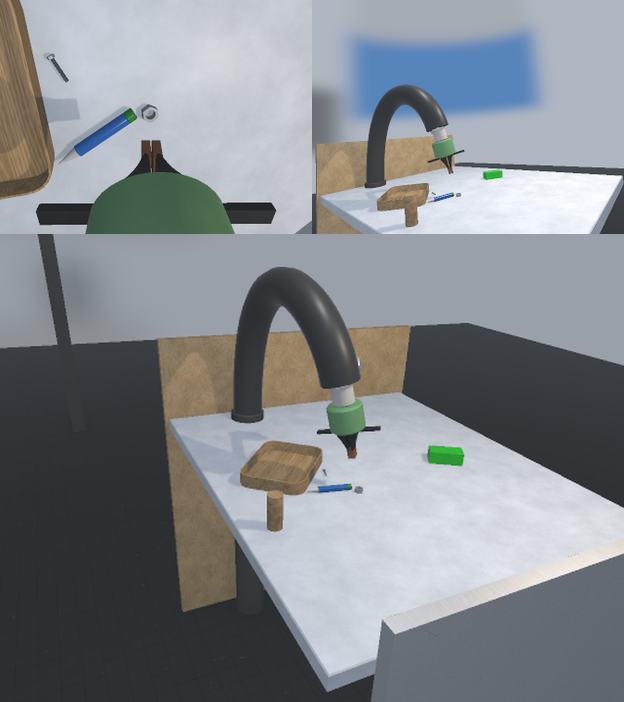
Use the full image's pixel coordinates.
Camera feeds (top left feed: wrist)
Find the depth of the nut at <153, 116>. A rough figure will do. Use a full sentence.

From the look of it, the nut at <153, 116> is 10 inches from the camera.

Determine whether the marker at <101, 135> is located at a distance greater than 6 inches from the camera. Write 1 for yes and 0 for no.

1

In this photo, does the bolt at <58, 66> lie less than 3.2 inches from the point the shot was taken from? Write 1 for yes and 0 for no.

0

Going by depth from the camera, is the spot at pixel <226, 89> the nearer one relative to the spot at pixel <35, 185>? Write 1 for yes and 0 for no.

0

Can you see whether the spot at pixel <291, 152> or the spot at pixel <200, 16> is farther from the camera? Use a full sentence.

Comparing how far the spot at pixel <291, 152> and the spot at pixel <200, 16> are from the camera, the farther is the spot at pixel <291, 152>.

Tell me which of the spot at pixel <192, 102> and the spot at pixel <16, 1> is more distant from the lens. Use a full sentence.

Of the two, the spot at pixel <192, 102> and the spot at pixel <16, 1>, the farther is the spot at pixel <192, 102>.

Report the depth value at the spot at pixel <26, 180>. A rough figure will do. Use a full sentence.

The range from the camera to the spot at pixel <26, 180> is 9 inches.

